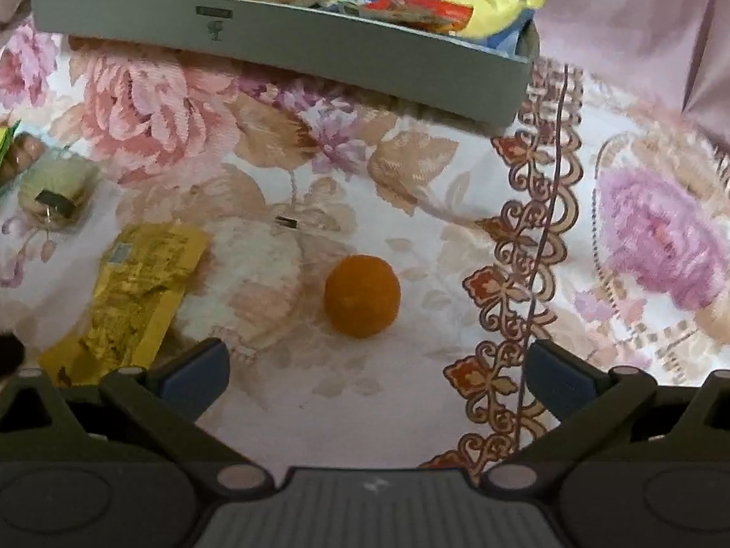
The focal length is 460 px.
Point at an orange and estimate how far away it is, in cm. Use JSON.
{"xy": [363, 286], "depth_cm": 20.1}
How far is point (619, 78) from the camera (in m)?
0.492
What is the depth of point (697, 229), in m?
0.204
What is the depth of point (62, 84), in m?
0.296
